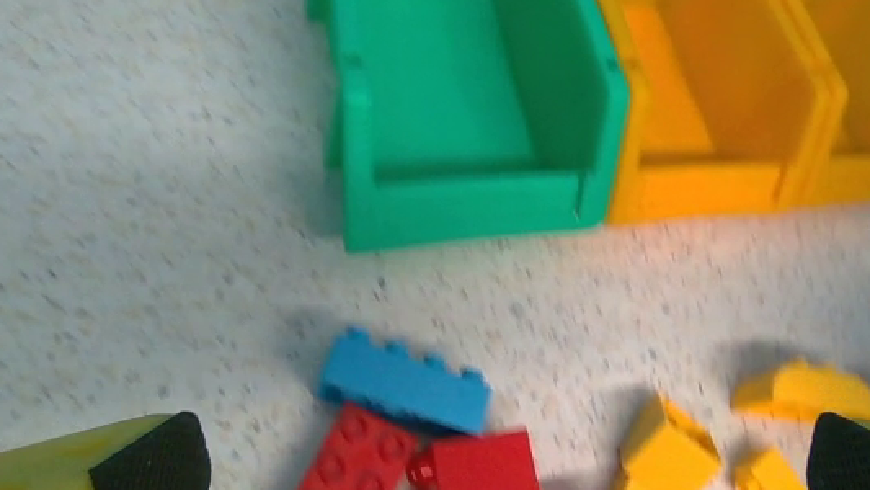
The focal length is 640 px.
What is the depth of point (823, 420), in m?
0.090
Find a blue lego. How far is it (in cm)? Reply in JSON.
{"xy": [418, 392], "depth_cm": 23.8}
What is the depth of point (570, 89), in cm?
30.0
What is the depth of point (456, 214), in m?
0.269
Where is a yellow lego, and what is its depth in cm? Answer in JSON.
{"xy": [766, 479], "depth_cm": 28.6}
